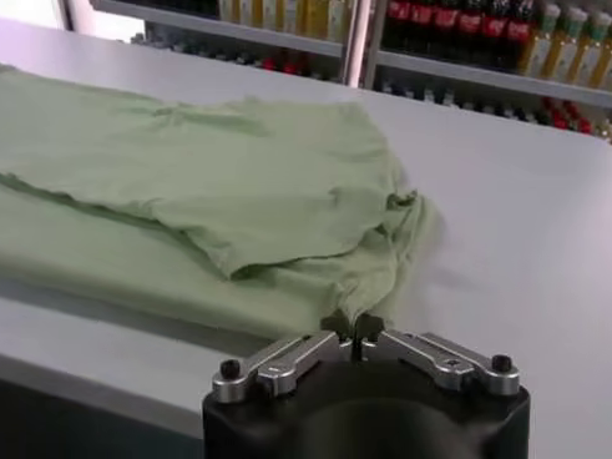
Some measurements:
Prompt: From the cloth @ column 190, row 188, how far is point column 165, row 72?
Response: 35.2 centimeters.

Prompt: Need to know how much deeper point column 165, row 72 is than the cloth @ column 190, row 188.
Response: 27.1 centimeters.

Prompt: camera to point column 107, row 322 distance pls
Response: 25.1 centimeters.

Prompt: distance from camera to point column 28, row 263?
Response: 27.0 centimeters.

